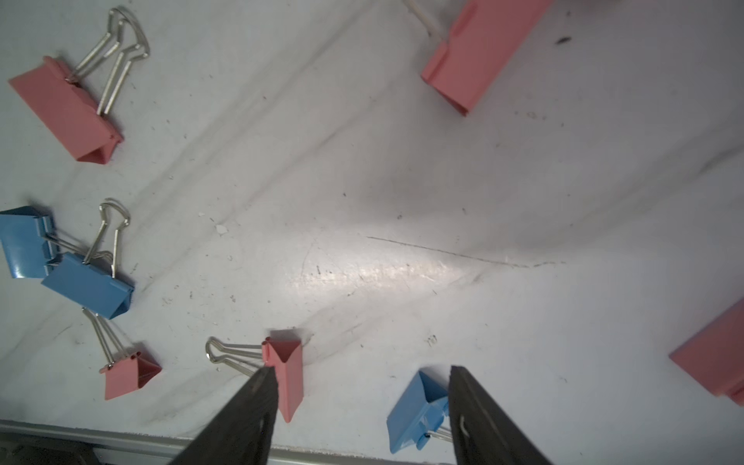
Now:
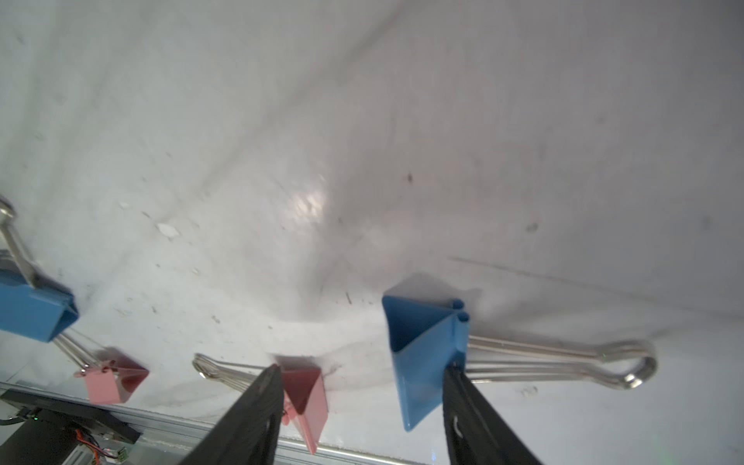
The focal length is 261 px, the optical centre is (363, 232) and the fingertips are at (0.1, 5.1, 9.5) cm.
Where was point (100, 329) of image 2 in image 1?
[140, 322]
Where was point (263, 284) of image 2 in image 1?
[269, 264]
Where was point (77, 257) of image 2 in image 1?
[154, 253]
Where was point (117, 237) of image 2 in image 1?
[188, 236]
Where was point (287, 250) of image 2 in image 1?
[285, 238]
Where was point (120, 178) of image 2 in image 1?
[205, 199]
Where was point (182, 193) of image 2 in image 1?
[236, 205]
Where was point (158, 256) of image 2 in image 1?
[209, 248]
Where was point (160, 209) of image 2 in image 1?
[221, 215]
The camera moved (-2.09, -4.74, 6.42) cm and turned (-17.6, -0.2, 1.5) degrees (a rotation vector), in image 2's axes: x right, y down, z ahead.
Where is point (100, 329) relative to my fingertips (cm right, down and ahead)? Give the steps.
Match in image 1: (140, 322)
Lens distortion: small
With the camera's turn undone = (140, 322) rotated by (17.6, 0.2, -1.5) degrees = (156, 244)
Shift in y = 244 - 329 = -85 px
Pixels from centre = 244 - 232 = 12 px
Depth = (focal length * move down - pixels from centre * move ahead) / shift = (261 * (-4.74) - 12 * 6.42) / (-85) = (-1237.14 - 77.04) / (-85) = -1314.18 / (-85) = 15.5 cm
Right of the camera ~ -15.7 cm
Down from the camera ~ 5.4 cm
Offset = (right, down, depth) - fingertips = (-15.7, 5.4, 15.5) - (0.1, 5.1, 9.5) = (-15.8, 0.3, 6.0) cm
Would closing now pinch that exact spot? no
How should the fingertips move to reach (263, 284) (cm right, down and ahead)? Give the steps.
Match in image 1: (269, 264)
Lens distortion: small
With the camera's turn undone = (269, 264) rotated by (17.6, 0.2, -1.5) degrees = (269, 186)
Shift in y = 186 - 284 = -98 px
Pixels from centre = 186 - 232 = -46 px
Depth = (focal length * move down - pixels from centre * move ahead) / shift = (261 * (-4.74) - (-46) * 6.42) / (-98) = (-1237.14 - (-295.32)) / (-98) = -941.82 / (-98) = 9.6 cm
Right of the camera = (x - centre x) * depth / focal length = (263 - 363) * 9.6 / 261 = -3.7 cm
Down from the camera = (y - centre y) * depth / focal length = (284 - 232) * 9.6 / 261 = 1.9 cm
Offset = (right, down, depth) - fingertips = (-3.7, 1.9, 9.6) - (0.1, 5.1, 9.5) = (-3.8, -3.2, 0.1) cm
Would closing now pinch that exact spot? no
